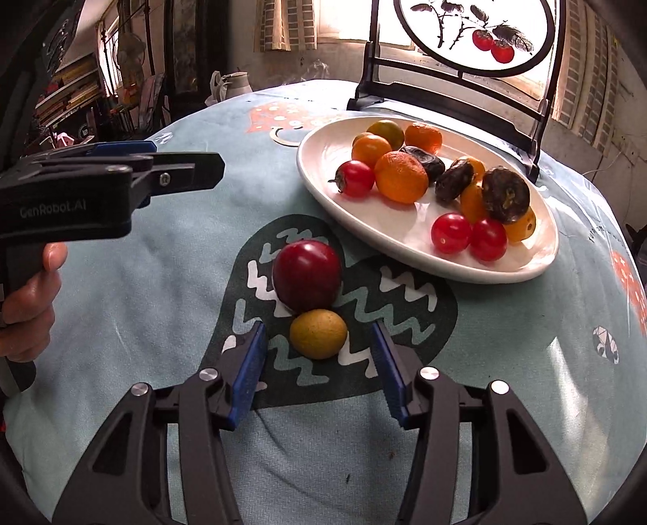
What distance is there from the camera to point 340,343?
11.5 centimetres

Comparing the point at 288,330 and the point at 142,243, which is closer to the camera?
the point at 288,330

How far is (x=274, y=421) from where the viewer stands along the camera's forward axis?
10.0cm

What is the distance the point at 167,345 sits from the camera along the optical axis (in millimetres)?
120

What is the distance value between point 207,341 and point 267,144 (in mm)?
238

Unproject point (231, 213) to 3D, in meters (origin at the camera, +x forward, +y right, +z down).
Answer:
(0.192, -0.074, -0.041)

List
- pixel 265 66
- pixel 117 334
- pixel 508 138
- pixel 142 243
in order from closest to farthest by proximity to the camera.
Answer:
pixel 117 334
pixel 142 243
pixel 508 138
pixel 265 66

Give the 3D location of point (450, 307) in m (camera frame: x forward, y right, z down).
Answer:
(0.137, 0.080, 0.027)

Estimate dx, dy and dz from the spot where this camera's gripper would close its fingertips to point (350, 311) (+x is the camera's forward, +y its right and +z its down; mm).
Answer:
(12, 16, -9)

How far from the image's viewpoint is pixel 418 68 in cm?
32.0

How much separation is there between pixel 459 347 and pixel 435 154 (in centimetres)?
24.0

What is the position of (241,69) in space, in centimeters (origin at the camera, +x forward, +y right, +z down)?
(112.6, -49.0, -119.9)

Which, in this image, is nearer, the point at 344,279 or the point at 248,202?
the point at 344,279

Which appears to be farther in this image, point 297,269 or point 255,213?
point 255,213

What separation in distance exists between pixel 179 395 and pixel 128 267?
0.149m

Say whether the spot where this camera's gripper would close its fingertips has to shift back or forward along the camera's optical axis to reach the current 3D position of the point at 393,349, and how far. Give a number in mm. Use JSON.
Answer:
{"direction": "back", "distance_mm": 36}

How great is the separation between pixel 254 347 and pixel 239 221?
0.380ft

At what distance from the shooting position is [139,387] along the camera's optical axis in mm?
60

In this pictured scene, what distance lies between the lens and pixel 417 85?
78.9 centimetres

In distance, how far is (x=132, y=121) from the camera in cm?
181.3

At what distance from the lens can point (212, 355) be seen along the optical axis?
0.120 metres

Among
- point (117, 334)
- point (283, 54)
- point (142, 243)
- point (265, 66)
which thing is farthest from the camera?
point (265, 66)

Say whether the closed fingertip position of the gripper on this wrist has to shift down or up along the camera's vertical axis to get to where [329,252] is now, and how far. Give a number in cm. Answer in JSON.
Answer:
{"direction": "up", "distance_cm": 4.2}

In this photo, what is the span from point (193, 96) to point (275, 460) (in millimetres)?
1780

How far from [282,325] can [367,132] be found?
0.719 ft

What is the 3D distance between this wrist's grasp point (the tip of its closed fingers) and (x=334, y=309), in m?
0.018

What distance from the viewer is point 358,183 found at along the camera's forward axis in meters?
0.178
